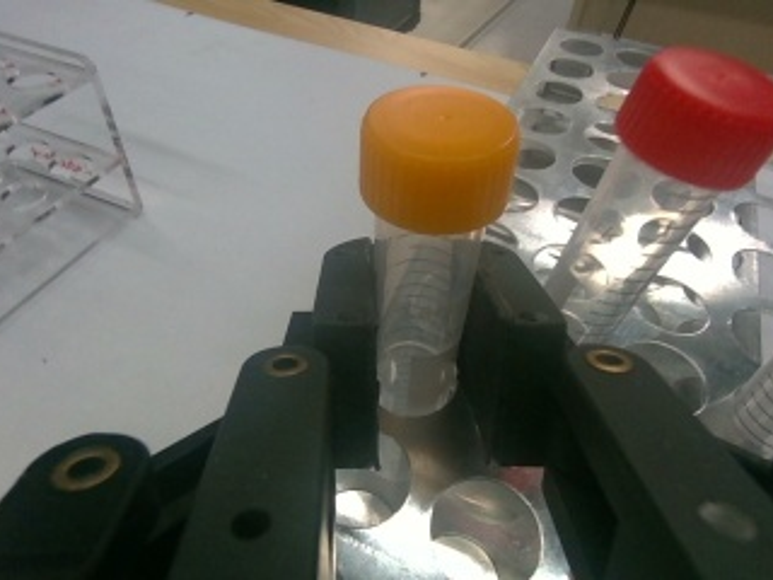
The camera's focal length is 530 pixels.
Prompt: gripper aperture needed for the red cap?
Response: 2 cm

